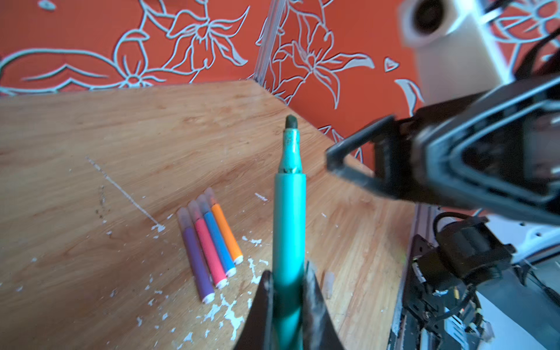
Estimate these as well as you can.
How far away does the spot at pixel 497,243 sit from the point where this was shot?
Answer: 299 mm
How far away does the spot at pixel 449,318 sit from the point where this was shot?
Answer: 354 mm
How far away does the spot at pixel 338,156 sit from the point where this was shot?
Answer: 134 mm
